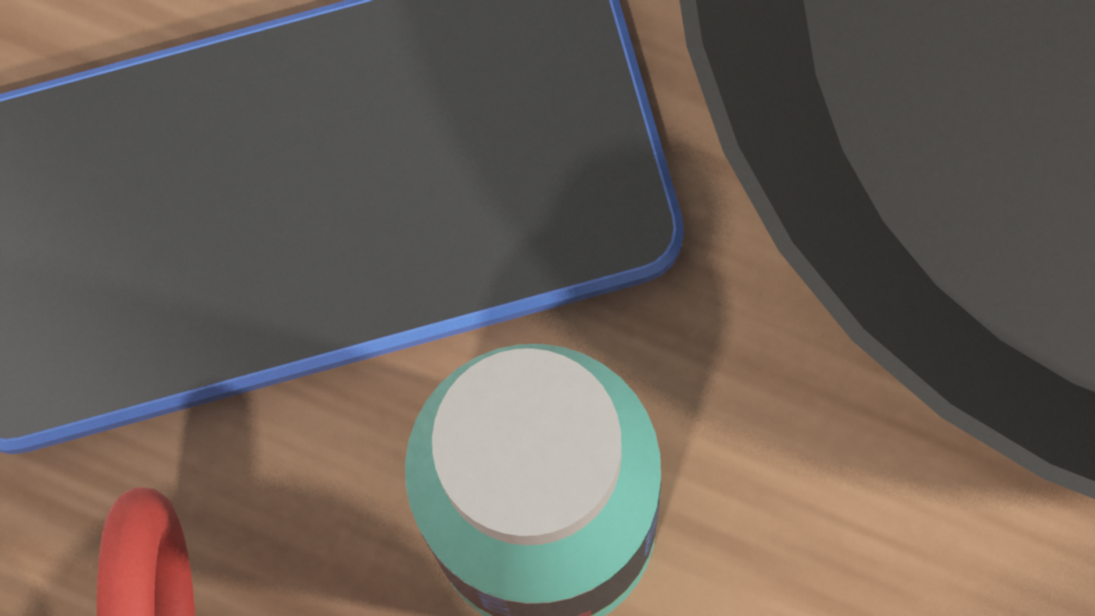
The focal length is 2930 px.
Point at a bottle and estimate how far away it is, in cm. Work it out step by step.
Position in the image: (536, 482)
Edge pixels: (405, 479), (660, 479)
Size in the image = 660 − 405 = 255 px
Actual size ≈ 4.3 cm
Depth = focal length × actual size / size in the image = 2930 × 4.3 / 255 = 49.4 cm
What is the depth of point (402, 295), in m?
0.567
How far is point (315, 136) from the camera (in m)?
0.573
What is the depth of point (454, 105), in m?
0.574
